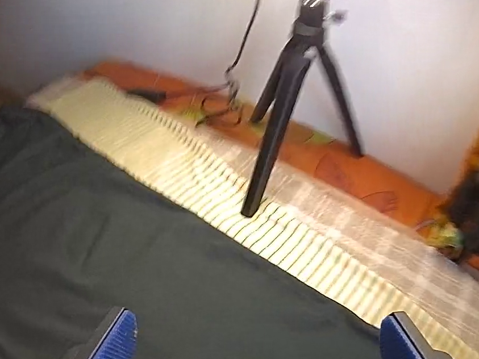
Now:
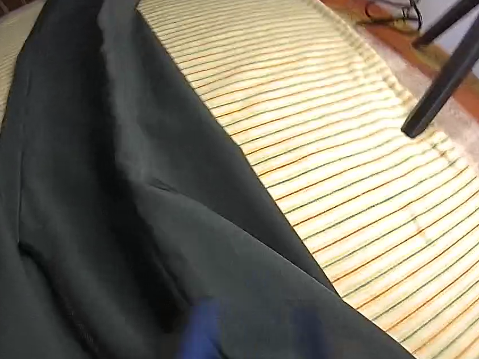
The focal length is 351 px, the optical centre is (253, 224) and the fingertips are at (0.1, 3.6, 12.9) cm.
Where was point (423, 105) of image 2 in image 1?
[252, 186]
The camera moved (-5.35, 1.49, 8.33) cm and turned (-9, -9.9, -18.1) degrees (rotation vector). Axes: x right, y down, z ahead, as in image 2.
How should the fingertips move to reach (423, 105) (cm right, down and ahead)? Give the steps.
In image 1: (252, 186)
Lens distortion: too large to triangulate
Depth by eye ≈ 21.8 cm
Right of the camera ≈ 12.1 cm
Down from the camera ≈ -8.4 cm
Offset = (right, down, depth) - fingertips = (12.1, -8.4, 21.8) - (0.1, 3.6, 12.9) = (12.0, -12.0, 8.9) cm
Between the fingers? no
